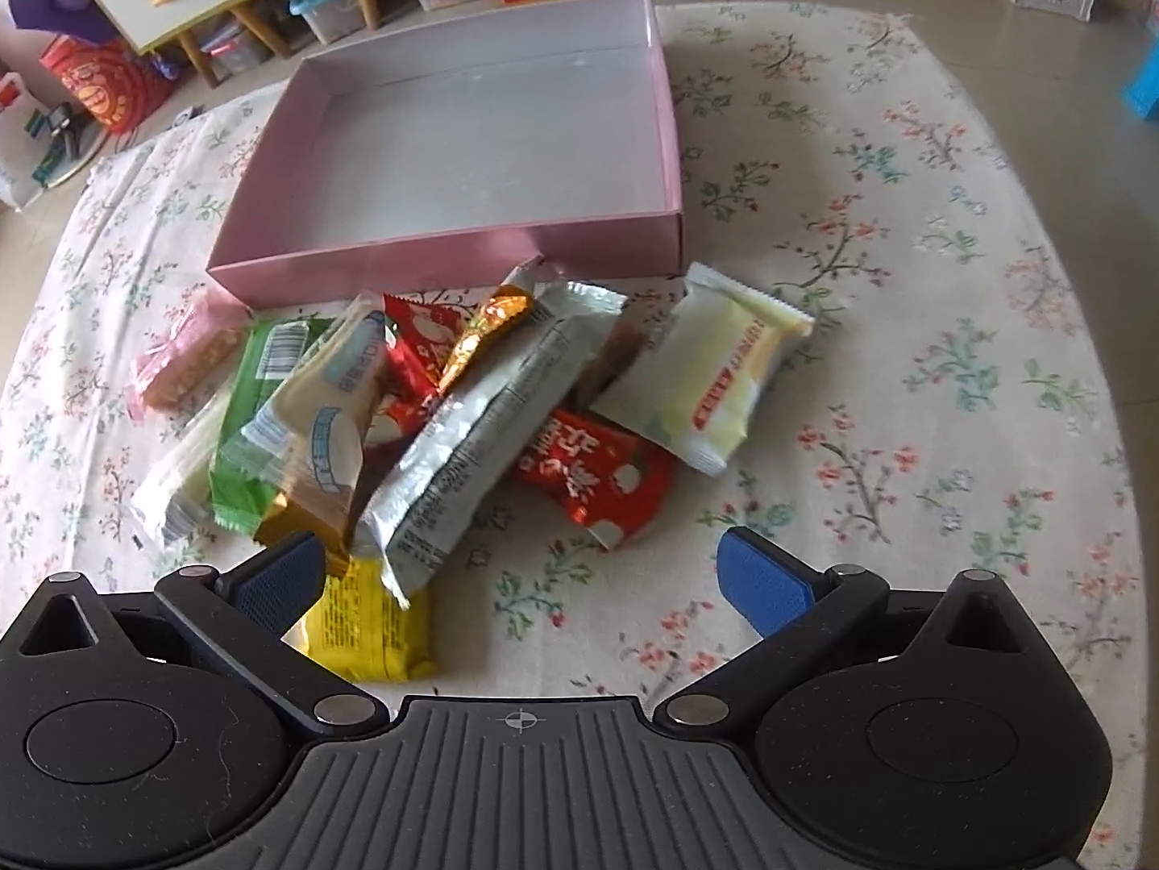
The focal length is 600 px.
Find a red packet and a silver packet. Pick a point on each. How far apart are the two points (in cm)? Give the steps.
Red packet: pixel (595, 470), depth: about 22.3 cm
Silver packet: pixel (490, 438), depth: about 21.8 cm
Difference in the image plane: about 4.1 cm
Depth difference = 22.3 - 21.8 = 0.5 cm
Total distance = sqrt(difference in the image plane^2 + depth difference^2) = sqrt(4.1^2 + 0.5^2) = 4.1 cm
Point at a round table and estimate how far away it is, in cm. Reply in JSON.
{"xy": [1006, 397], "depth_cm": 20.8}
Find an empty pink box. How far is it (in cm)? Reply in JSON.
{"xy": [458, 252], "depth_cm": 27.9}
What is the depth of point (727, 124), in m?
0.313
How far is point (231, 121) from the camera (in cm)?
44.5
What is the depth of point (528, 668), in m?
0.222
